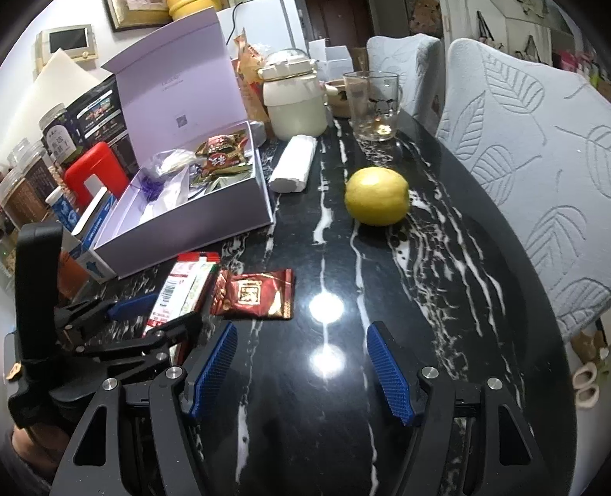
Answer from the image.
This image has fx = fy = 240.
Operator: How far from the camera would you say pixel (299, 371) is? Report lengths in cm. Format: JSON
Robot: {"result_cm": 15}
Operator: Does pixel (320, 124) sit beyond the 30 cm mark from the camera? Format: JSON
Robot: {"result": true}
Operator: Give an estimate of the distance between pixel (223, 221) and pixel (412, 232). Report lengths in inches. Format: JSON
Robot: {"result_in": 7}
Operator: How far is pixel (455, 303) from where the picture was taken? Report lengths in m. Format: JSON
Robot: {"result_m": 0.15}
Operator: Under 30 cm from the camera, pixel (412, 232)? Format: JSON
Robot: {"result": true}
